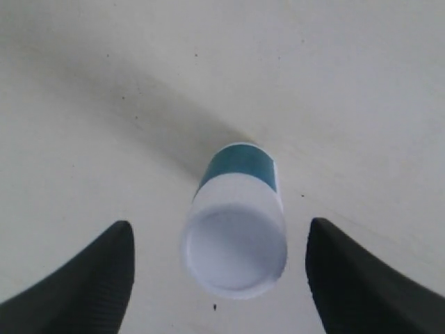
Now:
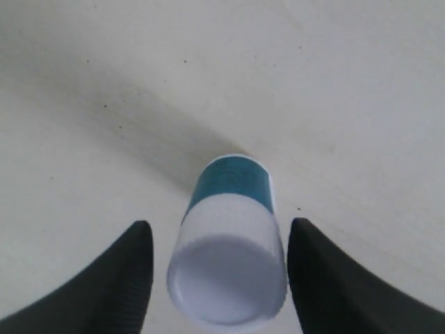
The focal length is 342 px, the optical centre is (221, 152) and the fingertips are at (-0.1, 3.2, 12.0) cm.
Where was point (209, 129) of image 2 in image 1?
[218, 118]
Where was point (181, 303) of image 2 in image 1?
[192, 266]
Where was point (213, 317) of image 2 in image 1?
[221, 281]
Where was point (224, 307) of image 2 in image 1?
[231, 271]
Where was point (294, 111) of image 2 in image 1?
[297, 103]
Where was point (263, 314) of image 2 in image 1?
[267, 279]
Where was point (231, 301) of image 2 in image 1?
[238, 266]
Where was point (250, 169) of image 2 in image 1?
[256, 154]
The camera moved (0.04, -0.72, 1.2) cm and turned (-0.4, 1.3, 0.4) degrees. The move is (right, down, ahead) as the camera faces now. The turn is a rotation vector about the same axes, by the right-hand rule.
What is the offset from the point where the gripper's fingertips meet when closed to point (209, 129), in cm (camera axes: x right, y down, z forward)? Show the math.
Same point in image 1: (218, 118)
Lens distortion: small
Without the rotation = (218, 118) rotated by (0.4, -1.3, -0.4) degrees = (210, 116)
Shift in y = 116 - 129 = -13 px
Pixels from centre = 116 - 152 = -36 px
Depth = (focal length * move down - pixels from centre * move ahead) / shift = (342 * (-0.72) - (-36) * 1.2) / (-13) = (-246.24 - (-43.2)) / (-13) = -203.04 / (-13) = 15.6 cm
Right of the camera = (x - centre x) * depth / focal length = (209 - 221) * 15.6 / 342 = -0.5 cm
Down from the camera = (y - centre y) * depth / focal length = (129 - 152) * 15.6 / 342 = -1.0 cm
From the fingertips = (right, down, depth) - fingertips = (-0.5, -1.0, 15.6) - (-0.1, 3.2, 12.0) = (-0.4, -4.2, 3.6) cm
Would the fingertips close on that exact spot? no
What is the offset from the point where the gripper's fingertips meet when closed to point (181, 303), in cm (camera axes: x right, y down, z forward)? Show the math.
Same point in image 1: (192, 266)
Lens distortion: small
Without the rotation = (192, 266) rotated by (0.4, -1.3, -0.4) degrees = (185, 264)
Shift in y = 264 - 303 = -39 px
Pixels from centre = 264 - 152 = 112 px
Depth = (focal length * move down - pixels from centre * move ahead) / shift = (342 * (-0.72) - 112 * 1.2) / (-39) = (-246.24 - 134.4) / (-39) = -380.64 / (-39) = 9.8 cm
Right of the camera = (x - centre x) * depth / focal length = (181 - 221) * 9.8 / 342 = -1.1 cm
Down from the camera = (y - centre y) * depth / focal length = (303 - 152) * 9.8 / 342 = 4.3 cm
From the fingertips = (right, down, depth) - fingertips = (-1.1, 4.3, 9.8) - (-0.1, 3.2, 12.0) = (-1.0, 1.1, -2.2) cm
Would the fingertips close on that exact spot? yes
